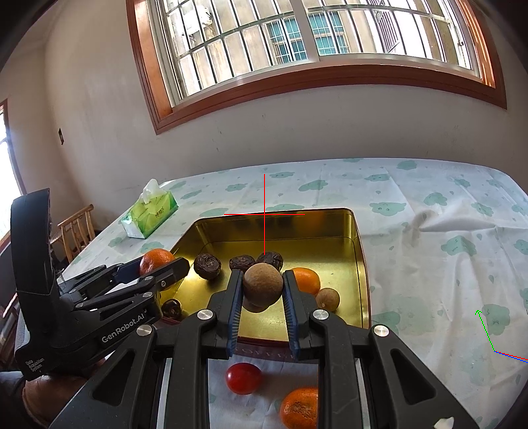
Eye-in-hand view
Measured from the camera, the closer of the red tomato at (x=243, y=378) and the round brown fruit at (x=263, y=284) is the round brown fruit.
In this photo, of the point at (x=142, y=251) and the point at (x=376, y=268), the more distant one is the point at (x=142, y=251).
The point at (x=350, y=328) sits 70mm from the camera.
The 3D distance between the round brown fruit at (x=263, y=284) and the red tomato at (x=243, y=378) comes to 94mm.
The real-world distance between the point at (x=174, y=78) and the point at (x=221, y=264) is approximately 1013mm.
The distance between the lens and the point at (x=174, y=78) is 762mm.
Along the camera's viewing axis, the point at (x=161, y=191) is 451mm out.
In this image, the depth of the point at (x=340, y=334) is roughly 63mm.
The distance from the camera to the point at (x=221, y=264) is 271mm.
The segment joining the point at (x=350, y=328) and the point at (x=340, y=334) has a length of 11mm.
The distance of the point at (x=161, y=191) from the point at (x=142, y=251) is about 159mm.
